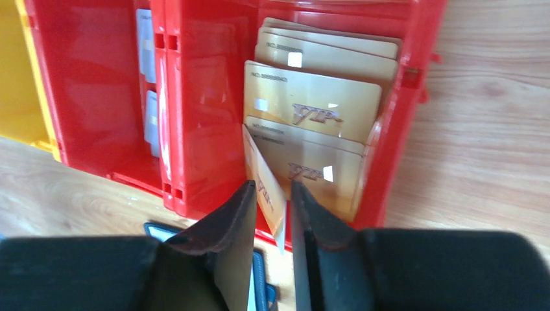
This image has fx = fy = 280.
(1) Give the vector from the gripper fingertips to the card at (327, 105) in metres, in the camera frame with x right, y down, z forward.
Solution: (0.040, -0.048, 0.022)
